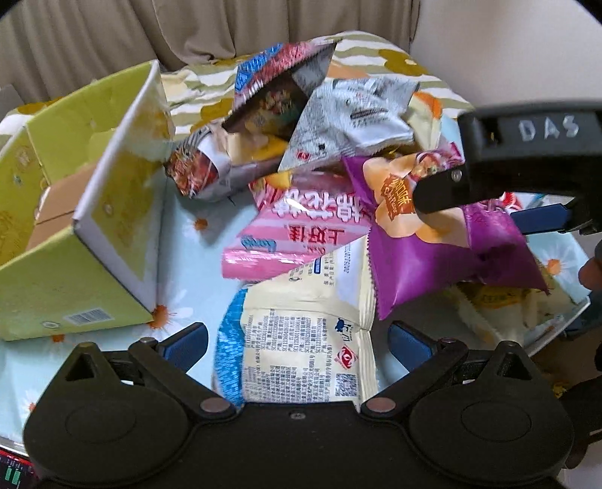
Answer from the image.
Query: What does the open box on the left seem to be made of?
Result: Cardboard
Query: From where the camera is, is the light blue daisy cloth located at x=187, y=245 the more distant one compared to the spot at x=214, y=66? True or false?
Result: false
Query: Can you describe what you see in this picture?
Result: Several colourful snack packets are piled on a light blue daisy-patterned surface beside an open yellow-green box, with black gripper parts in the foreground and one holding a purple packet.
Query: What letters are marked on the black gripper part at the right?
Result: The letters "DAS" are marked on it in a light colour.
